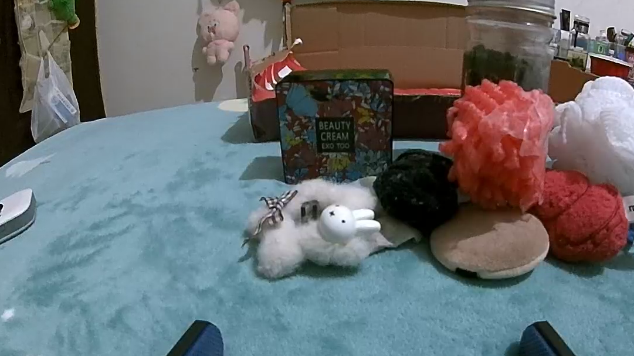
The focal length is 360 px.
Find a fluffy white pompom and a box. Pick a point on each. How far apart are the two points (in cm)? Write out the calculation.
Fluffy white pompom: pixel (616, 134), depth ≈ 14.1 cm
Box: pixel (335, 116), depth ≈ 20.0 cm
Offset in the image plane ≈ 14.0 cm
Depth offset = 20.0 - 14.1 = 5.9 cm
Distance = √(offset in the image plane² + depth offset²) = √(14.0² + 5.9²) = 15.2 cm
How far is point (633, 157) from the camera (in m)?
0.14
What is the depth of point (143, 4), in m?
1.10
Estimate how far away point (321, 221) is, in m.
0.14
